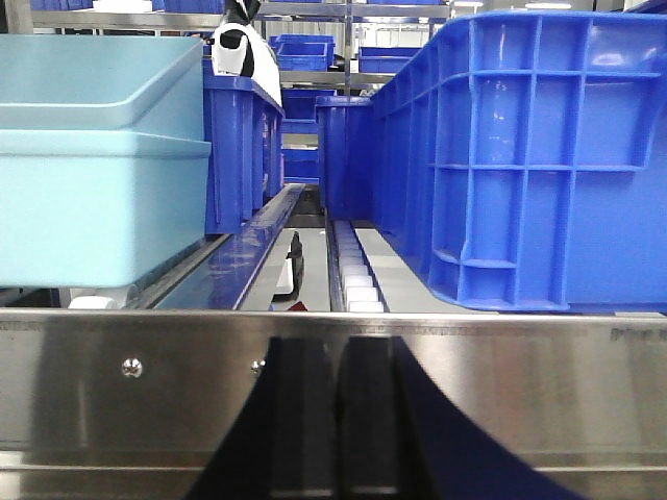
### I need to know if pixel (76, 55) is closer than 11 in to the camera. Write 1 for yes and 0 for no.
0

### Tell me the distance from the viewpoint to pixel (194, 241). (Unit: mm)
I'd estimate 515 mm.

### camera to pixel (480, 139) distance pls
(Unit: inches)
11 in from the camera.

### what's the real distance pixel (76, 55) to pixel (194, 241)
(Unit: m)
Approximately 0.21 m.

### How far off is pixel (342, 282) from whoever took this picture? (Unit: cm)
Around 40 cm.

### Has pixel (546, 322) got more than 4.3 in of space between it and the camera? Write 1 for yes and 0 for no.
1

